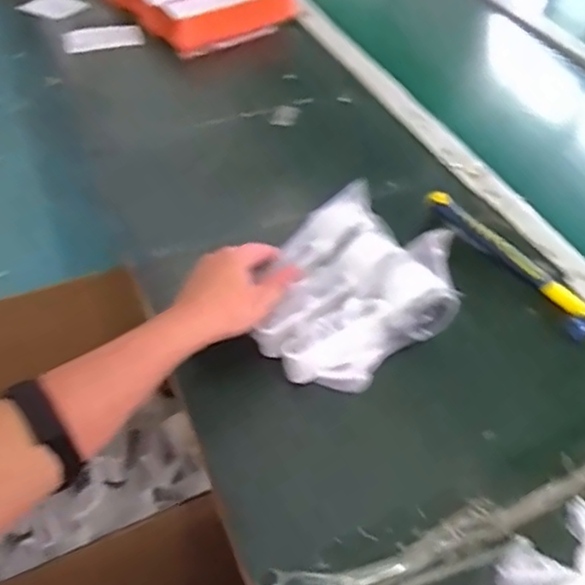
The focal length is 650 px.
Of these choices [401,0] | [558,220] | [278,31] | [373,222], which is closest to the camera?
[373,222]

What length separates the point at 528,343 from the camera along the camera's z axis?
0.660 meters

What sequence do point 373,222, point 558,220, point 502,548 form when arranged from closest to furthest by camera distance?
point 502,548 → point 373,222 → point 558,220

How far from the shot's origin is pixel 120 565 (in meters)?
0.672

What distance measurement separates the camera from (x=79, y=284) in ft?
2.920

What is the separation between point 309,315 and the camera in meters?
0.596

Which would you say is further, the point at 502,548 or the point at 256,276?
the point at 256,276

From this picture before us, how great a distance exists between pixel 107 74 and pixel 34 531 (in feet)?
2.313

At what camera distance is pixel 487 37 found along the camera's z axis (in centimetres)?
196.7

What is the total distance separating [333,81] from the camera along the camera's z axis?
928 millimetres

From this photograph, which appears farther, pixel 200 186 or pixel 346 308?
pixel 200 186

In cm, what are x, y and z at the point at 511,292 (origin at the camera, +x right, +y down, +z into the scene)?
(22.8, -0.1, 65.7)

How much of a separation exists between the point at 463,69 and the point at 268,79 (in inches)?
48.87

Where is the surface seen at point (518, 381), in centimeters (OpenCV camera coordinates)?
(24.0, 9.5, 66.9)

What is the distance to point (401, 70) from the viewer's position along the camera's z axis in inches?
82.43

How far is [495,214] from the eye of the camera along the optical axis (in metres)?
0.725

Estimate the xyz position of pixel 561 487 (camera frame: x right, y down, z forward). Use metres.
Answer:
(0.211, 0.154, 0.495)

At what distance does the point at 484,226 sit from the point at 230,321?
12.68 inches

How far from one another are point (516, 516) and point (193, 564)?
35.8cm

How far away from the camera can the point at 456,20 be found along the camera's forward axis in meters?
1.937

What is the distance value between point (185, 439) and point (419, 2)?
1478 mm

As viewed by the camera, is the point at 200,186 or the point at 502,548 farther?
the point at 200,186

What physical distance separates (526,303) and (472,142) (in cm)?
109.0
